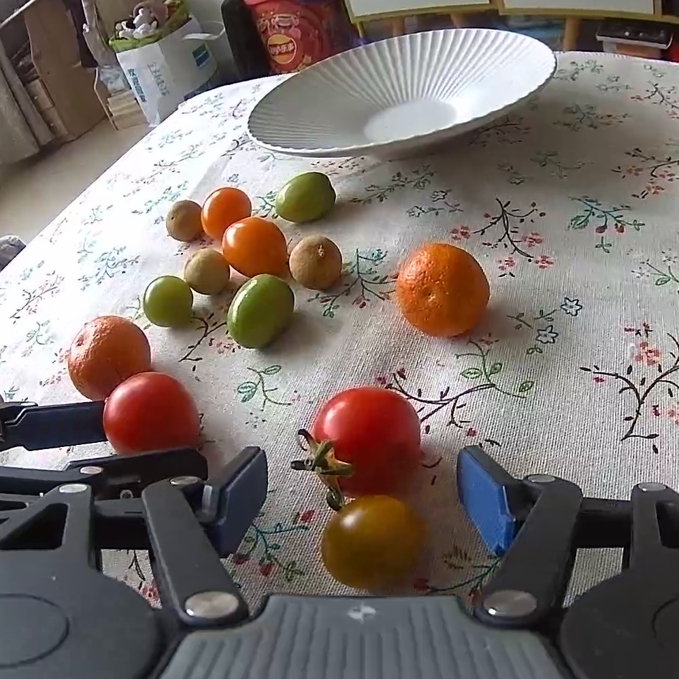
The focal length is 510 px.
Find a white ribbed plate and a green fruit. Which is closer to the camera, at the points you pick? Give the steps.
White ribbed plate: pixel (407, 93), depth ≈ 34.7 cm
Green fruit: pixel (263, 305), depth ≈ 21.3 cm
Comparison: 21.3 < 34.7
Answer: green fruit
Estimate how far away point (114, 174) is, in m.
0.444
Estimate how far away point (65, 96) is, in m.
1.749
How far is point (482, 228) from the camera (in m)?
0.241
